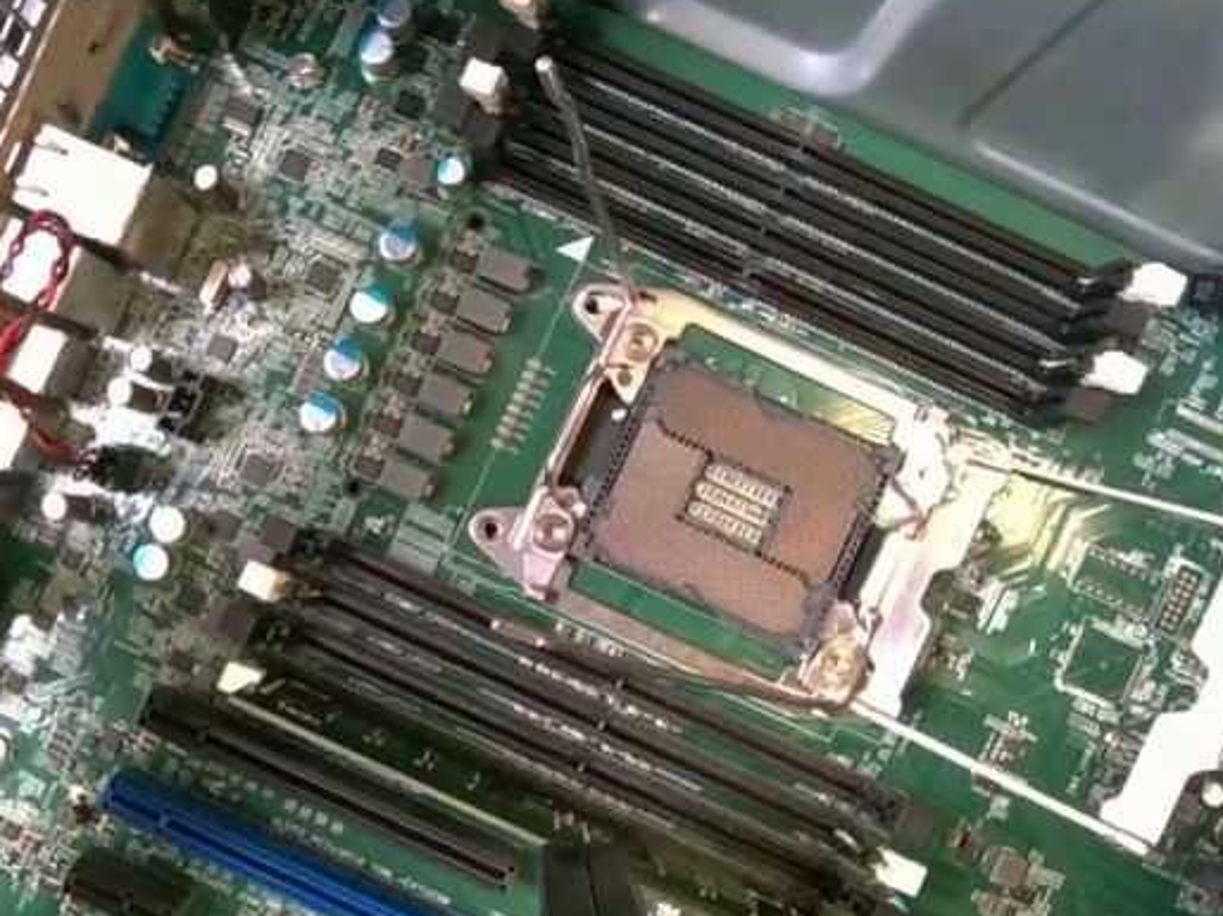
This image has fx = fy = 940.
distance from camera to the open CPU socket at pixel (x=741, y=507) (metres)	0.212
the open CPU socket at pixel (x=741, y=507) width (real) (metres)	0.086
